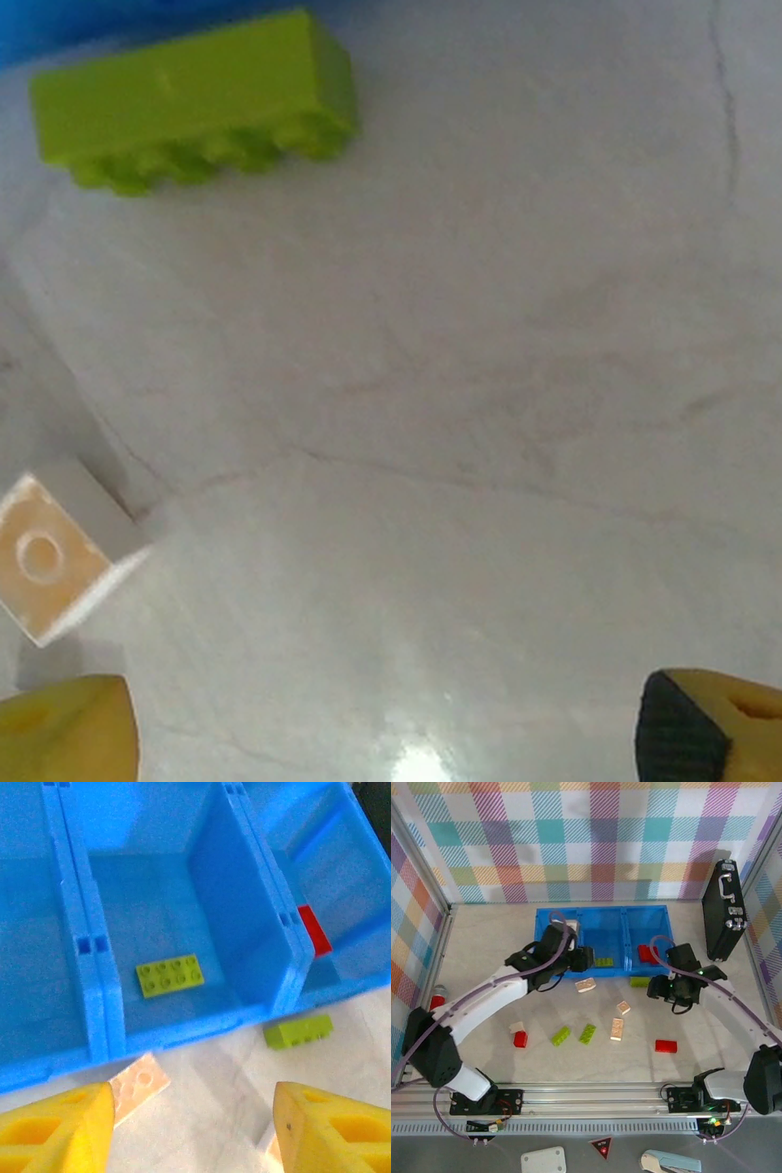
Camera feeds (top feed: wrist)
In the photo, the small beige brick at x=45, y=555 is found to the left of the gripper.
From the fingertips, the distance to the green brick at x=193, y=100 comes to 0.13 metres.
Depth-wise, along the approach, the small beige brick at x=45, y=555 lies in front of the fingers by 0.10 metres.
